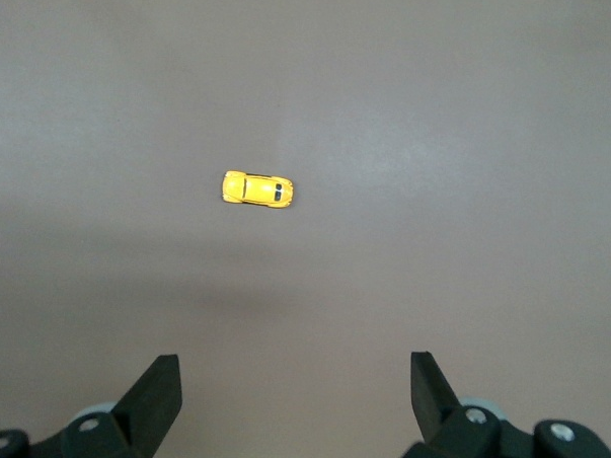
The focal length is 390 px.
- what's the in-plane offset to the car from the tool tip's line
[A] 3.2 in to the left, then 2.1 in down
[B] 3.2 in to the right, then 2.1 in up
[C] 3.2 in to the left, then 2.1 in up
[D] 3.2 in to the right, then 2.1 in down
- [C]
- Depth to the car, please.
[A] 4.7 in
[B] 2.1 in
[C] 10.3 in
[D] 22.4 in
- [D]
